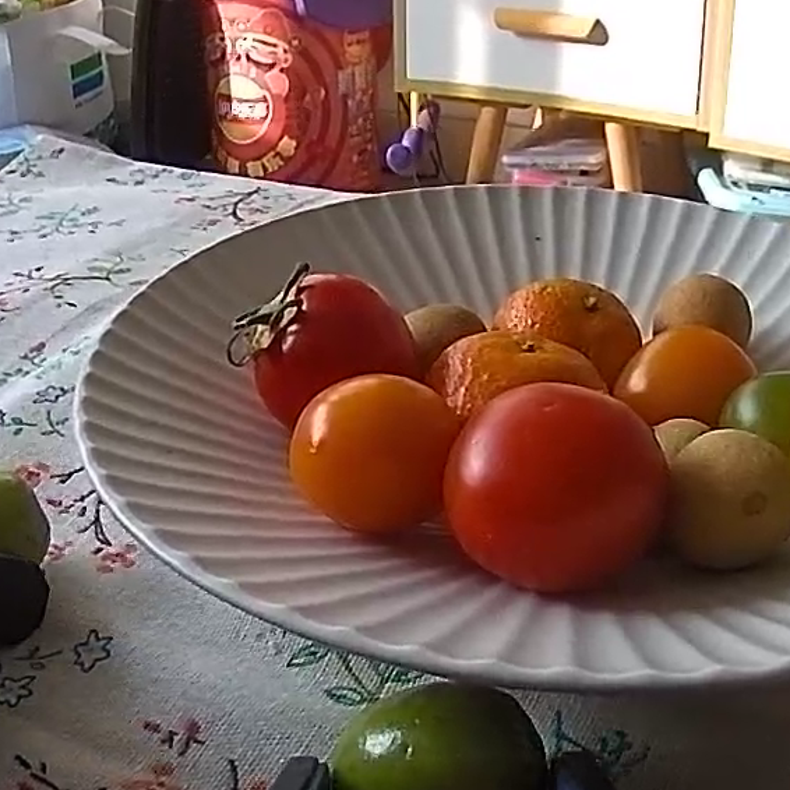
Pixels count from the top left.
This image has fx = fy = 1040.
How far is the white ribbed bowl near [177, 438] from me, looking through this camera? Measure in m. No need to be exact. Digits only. 0.20
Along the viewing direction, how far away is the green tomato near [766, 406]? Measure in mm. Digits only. 204
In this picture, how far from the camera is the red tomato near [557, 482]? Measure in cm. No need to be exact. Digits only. 17
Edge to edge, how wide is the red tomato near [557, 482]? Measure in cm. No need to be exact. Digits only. 4
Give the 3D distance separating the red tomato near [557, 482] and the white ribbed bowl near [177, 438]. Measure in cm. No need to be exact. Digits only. 8
